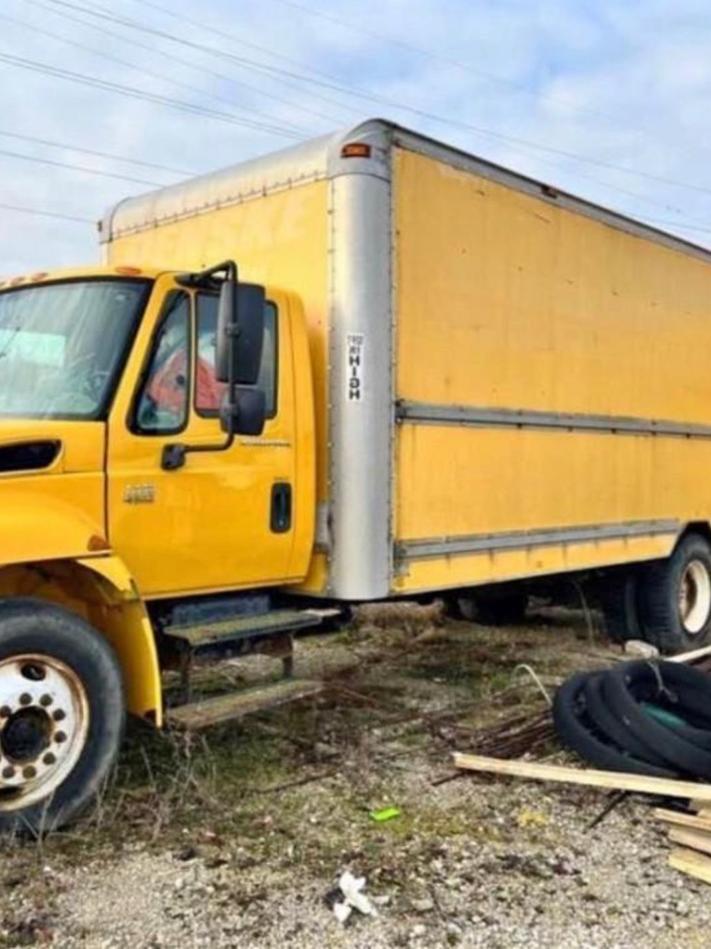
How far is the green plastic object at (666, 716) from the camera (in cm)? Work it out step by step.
Edge pixels: (639, 702), (687, 726)
Real size ≈ 29.9 cm
Size in the image = √((687 - 639)² + (726 - 702)²) = 54 px
Focal length ≈ 930 px
Distance from the camera = focal length · real size / size in the image = 930 · 29.9 / 54 = 514.9 cm
